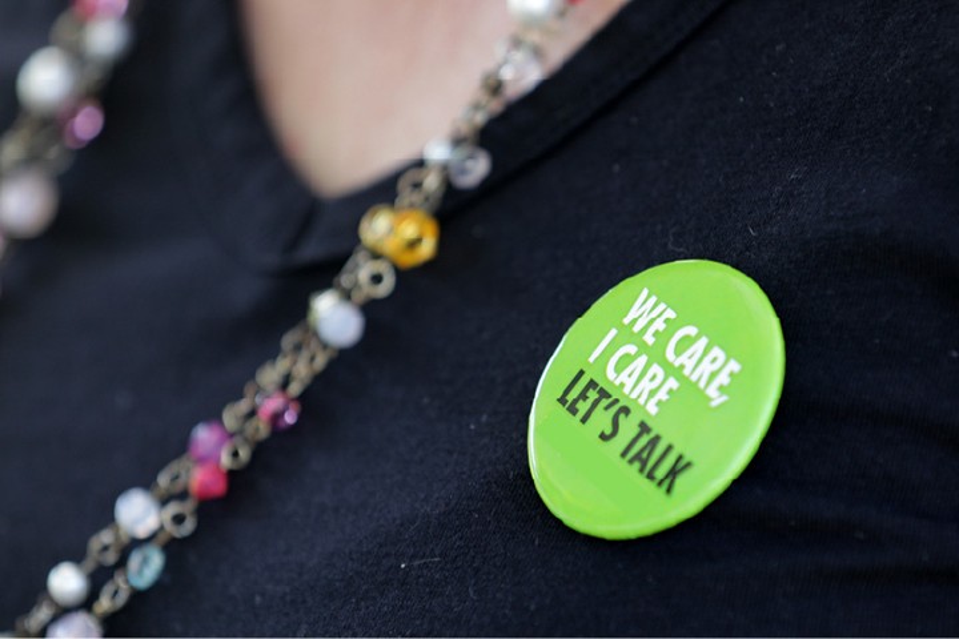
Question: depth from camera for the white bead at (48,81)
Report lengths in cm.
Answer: 27.1 cm.

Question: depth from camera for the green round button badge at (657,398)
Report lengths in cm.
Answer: 19.9 cm.

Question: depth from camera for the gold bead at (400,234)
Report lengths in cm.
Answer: 22.8 cm.

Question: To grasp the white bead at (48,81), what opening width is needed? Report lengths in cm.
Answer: 0.9 cm.

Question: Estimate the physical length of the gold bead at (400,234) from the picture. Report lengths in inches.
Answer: 0.4 in.

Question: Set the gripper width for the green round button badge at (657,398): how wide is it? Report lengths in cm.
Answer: 3.5 cm.

